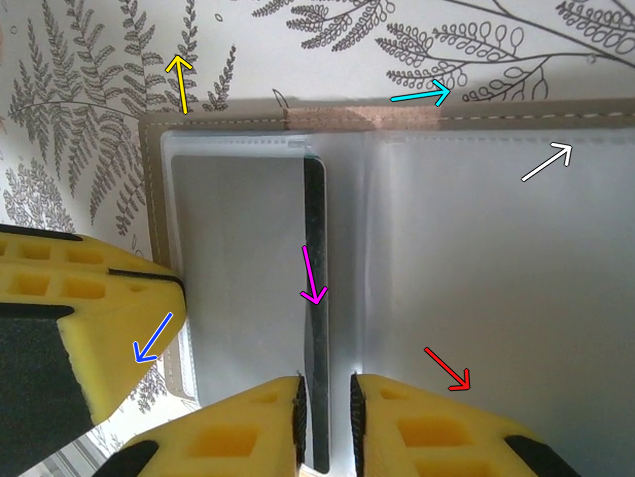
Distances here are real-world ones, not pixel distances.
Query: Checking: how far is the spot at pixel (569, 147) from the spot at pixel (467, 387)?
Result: 0.055 meters
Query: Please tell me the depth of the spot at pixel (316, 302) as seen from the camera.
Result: 0.105 meters
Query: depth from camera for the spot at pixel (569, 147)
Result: 0.073 meters
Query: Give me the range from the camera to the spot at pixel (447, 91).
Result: 0.085 meters
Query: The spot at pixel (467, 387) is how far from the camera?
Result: 0.091 meters
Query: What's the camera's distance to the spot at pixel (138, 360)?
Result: 0.115 meters
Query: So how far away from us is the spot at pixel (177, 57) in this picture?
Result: 0.129 meters
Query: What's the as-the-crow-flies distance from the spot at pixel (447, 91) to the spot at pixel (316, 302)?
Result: 0.059 meters
